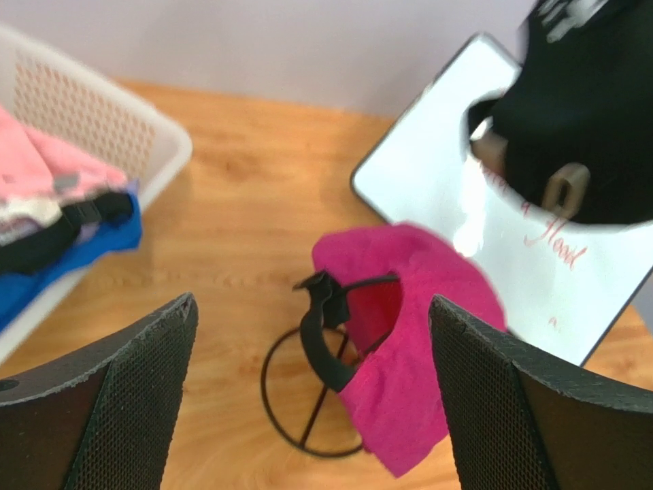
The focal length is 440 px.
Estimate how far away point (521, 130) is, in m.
0.183
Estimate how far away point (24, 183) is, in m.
0.365
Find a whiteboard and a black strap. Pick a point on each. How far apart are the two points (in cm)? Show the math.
Whiteboard: at (566, 269), depth ≈ 61.4 cm
Black strap: at (22, 257), depth ≈ 28.8 cm
Gap across the image ≈ 54.6 cm
Depth gap = 61.4 − 28.8 = 32.6 cm
Straight-line distance = √(gap across the image² + depth gap²) = √(54.6² + 32.6²) = 63.6 cm
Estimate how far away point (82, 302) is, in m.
0.434
